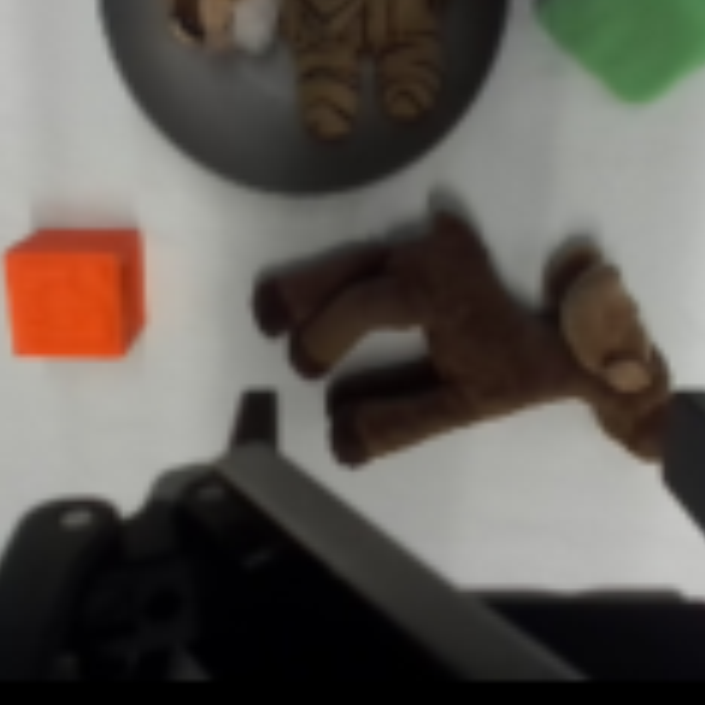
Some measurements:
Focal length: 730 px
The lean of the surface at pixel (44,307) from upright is 88 degrees.
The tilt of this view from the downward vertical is 21 degrees.
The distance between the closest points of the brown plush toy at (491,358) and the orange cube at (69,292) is 6.0 cm.
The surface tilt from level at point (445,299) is 15 degrees.
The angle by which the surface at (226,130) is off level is 57 degrees.
